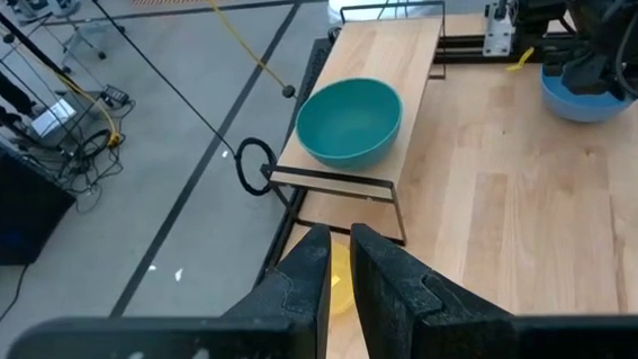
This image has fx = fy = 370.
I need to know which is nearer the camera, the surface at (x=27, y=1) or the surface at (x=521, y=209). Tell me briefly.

Looks like the surface at (x=521, y=209).

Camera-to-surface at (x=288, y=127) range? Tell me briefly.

Around 6.7 ft.

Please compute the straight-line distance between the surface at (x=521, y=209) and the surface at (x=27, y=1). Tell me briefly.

roughly 12.8 ft

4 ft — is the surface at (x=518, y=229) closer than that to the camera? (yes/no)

yes

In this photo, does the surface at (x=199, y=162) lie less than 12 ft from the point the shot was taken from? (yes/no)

yes

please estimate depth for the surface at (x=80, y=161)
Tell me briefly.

7.8 ft or so.

